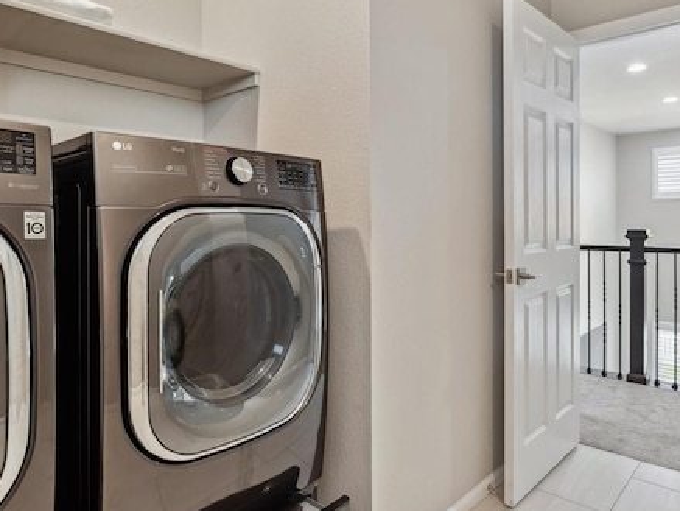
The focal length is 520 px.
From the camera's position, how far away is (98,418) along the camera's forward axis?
1047 mm

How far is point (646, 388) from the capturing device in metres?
3.88

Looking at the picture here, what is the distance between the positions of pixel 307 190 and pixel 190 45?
3.44ft

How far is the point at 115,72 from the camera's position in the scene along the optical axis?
1.77 m

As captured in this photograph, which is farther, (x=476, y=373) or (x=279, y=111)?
(x=476, y=373)

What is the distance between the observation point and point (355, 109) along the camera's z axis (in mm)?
1610

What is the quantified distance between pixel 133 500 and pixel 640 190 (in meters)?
8.94

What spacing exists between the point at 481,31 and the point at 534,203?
2.44 feet

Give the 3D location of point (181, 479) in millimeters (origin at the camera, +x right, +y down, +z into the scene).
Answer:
(-367, 513, 1184)

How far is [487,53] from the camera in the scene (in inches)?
85.5

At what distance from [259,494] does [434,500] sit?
832mm

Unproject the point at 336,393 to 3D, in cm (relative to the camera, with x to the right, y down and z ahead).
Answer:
(-1, 44, 170)

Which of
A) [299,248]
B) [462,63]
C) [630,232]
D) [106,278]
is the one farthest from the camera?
[630,232]

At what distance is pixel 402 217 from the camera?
173 centimetres

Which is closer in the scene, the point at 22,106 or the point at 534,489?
the point at 22,106

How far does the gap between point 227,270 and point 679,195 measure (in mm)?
8557

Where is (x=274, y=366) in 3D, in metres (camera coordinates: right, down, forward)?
(-0.18, 0.30, 1.42)

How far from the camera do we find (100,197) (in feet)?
3.37

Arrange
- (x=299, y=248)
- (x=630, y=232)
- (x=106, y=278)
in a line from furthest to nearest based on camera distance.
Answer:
(x=630, y=232) > (x=299, y=248) > (x=106, y=278)

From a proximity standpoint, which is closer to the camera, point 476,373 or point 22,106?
point 22,106

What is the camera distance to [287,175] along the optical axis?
142cm

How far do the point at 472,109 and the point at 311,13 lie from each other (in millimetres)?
773

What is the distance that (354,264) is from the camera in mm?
1644
